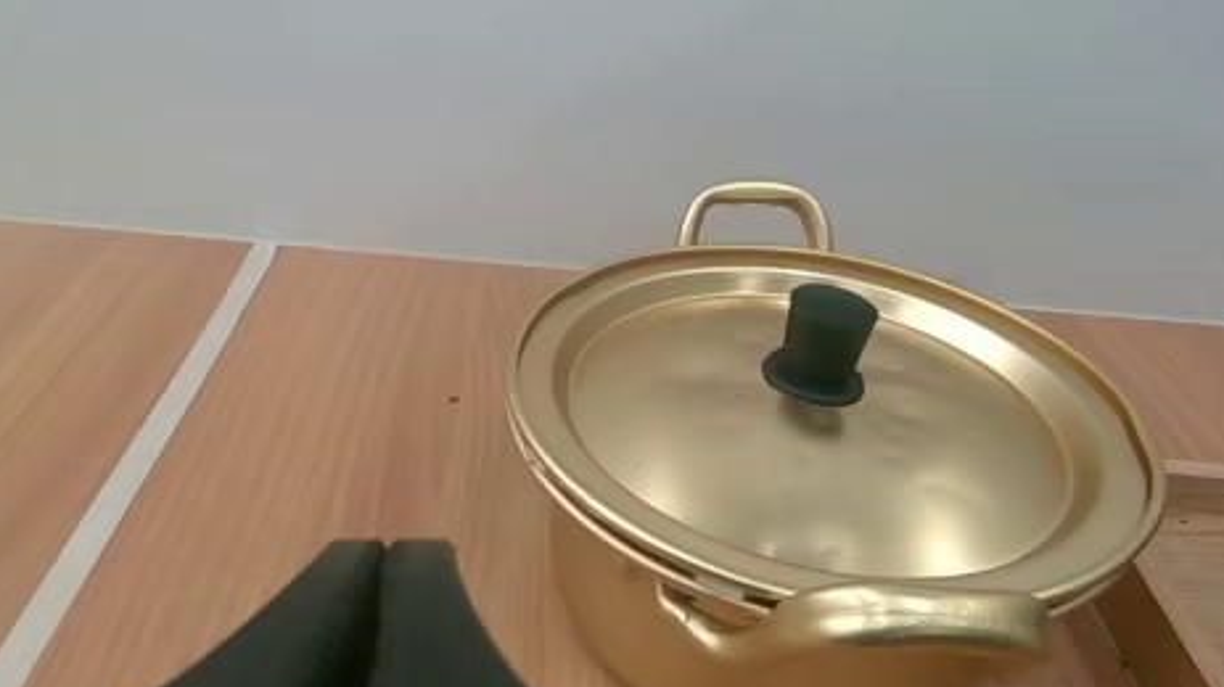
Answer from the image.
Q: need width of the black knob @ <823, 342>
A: 0.8 in
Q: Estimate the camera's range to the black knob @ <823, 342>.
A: 10.6 in
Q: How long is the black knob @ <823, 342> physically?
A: 1.3 in
